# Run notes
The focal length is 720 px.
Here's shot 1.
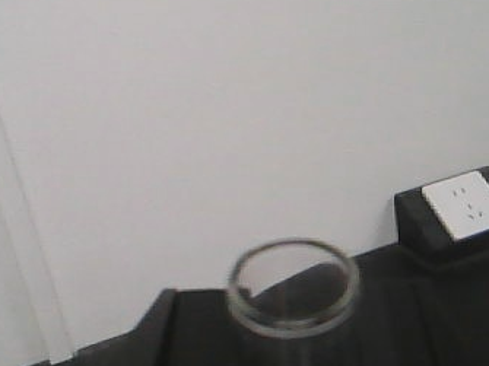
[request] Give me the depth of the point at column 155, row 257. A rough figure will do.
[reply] 32 in.
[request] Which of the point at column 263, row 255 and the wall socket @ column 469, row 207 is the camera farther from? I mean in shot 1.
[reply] The wall socket @ column 469, row 207.
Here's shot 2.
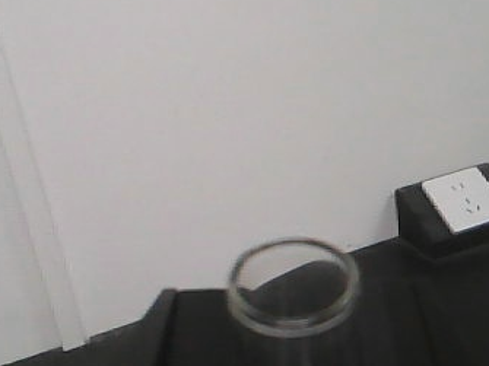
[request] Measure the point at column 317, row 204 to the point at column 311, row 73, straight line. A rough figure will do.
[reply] 7 in.
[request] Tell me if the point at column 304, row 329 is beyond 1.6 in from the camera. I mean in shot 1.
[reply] Yep.
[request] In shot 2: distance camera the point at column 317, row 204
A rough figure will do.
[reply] 36 in.
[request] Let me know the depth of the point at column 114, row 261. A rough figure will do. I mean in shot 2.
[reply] 33 in.
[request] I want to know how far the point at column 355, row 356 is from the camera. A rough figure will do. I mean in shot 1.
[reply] 4 in.
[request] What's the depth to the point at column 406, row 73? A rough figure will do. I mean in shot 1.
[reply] 34 in.
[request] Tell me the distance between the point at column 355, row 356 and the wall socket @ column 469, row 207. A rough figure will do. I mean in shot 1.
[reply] 32 in.
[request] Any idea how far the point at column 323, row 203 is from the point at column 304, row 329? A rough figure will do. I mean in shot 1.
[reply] 31 in.
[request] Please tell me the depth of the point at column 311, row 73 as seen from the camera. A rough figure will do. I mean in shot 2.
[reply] 34 in.
